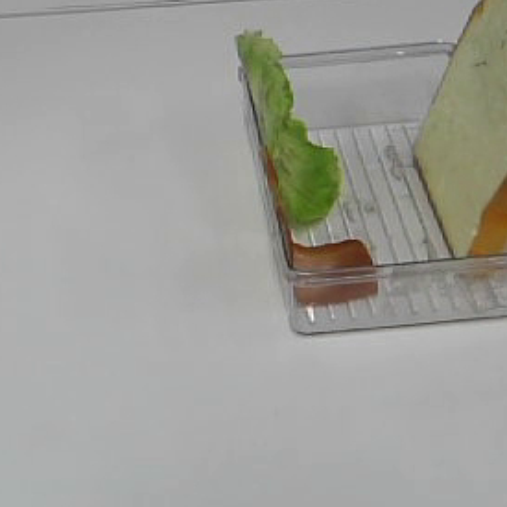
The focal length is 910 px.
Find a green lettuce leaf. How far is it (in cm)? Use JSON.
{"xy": [306, 165], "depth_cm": 48.7}
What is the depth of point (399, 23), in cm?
66.4
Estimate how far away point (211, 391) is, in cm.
44.9
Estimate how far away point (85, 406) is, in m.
0.445
